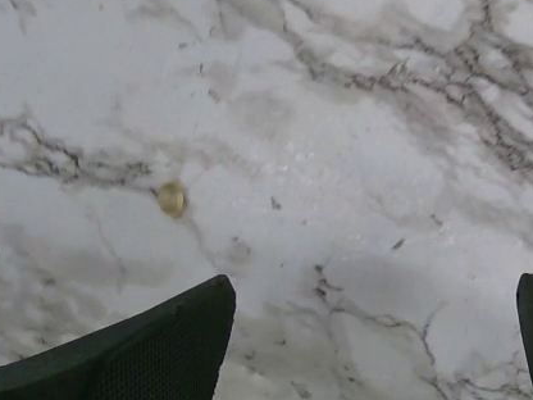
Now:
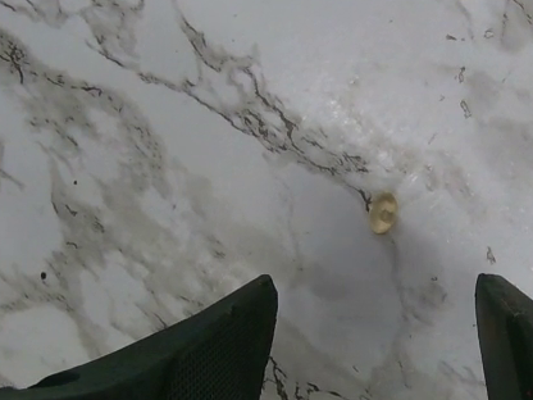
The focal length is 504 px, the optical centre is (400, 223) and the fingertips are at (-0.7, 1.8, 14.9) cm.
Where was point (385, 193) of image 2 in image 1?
[171, 183]
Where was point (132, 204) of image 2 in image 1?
out of view
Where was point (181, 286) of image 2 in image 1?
[25, 319]
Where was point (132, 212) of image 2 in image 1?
out of view
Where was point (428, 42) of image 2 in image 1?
[166, 55]
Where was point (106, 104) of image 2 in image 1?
out of view
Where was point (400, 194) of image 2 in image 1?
[183, 180]
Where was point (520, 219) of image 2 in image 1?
[290, 166]
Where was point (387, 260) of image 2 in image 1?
[191, 237]
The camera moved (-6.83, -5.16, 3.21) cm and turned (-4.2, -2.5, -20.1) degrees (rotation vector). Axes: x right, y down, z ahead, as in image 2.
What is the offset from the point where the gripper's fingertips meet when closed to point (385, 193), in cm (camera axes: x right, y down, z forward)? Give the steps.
Match in image 1: (171, 183)
Lens distortion: small
Corrected for the turn = (171, 183) rotated by (4.2, 2.5, 20.1) degrees = (227, 75)
Disparity in x = 227 - 385 = -158 px
Pixels from centre = 227 - 400 = -173 px
Depth = (focal length * move right - pixels from centre * move ahead) / disparity = (504 * (-6.83) - (-173) * 3.21) / (-158) = (-3442.32 - (-555.33)) / (-158) = -2886.99 / (-158) = 18.3 cm
Right of the camera = (x - centre x) * depth / focal length = (385 - 400) * 18.3 / 504 = -0.5 cm
Down from the camera = (y - centre y) * depth / focal length = (193 - 223) * 18.3 / 504 = -1.1 cm
From the fingertips = (right, down, depth) - fingertips = (-0.5, -1.1, 18.3) - (-0.7, 1.8, 14.9) = (0.2, -2.9, 3.4) cm
Would closing now pinch that exact spot? no
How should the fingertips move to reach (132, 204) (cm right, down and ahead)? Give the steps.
Match in image 1: out of view, so can't triangulate
Estimated depth ≈ 17.6 cm
Right of the camera = (x - centre x) * depth / focal length = (132 - 400) * 17.6 / 504 = -9.4 cm
Down from the camera = (y - centre y) * depth / focal length = (204 - 223) * 17.6 / 504 = -0.7 cm
From the fingertips = (right, down, depth) - fingertips = (-9.4, -0.7, 17.6) - (-0.7, 1.8, 14.9) = (-8.7, -2.5, 2.7) cm
Would closing now pinch that exact spot? no
